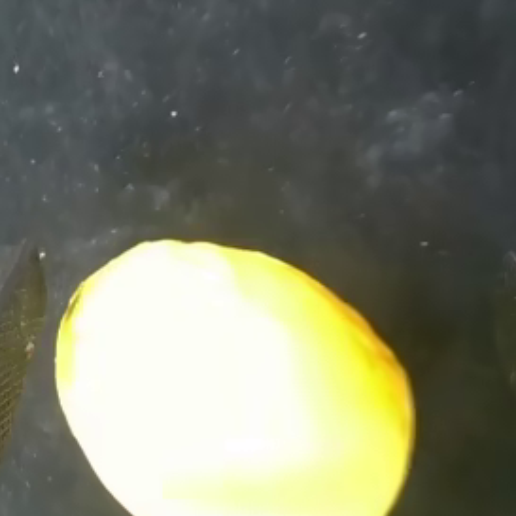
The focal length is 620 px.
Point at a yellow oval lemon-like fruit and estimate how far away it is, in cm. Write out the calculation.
Position in the image: (233, 380)
Opposite edges: (63, 318), (399, 487)
Size in the image = √((399 − 63)² + (487 − 318)²) = 376 px
Physical size ≈ 7.5 cm
Distance from the camera = focal length × physical size / size in the image = 620 × 7.5 / 376 = 12.4 cm
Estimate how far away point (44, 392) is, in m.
0.17
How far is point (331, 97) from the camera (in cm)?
14.1
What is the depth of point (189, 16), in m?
0.13
